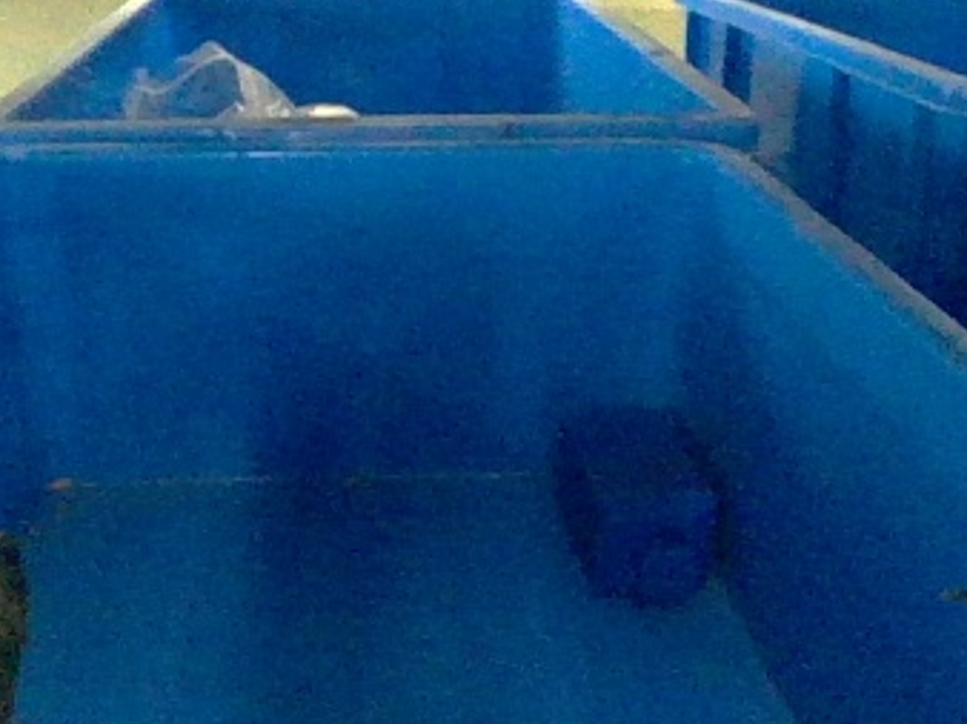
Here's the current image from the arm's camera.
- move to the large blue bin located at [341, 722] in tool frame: Left: 23 millimetres, down: 253 millimetres, forward: 192 millimetres
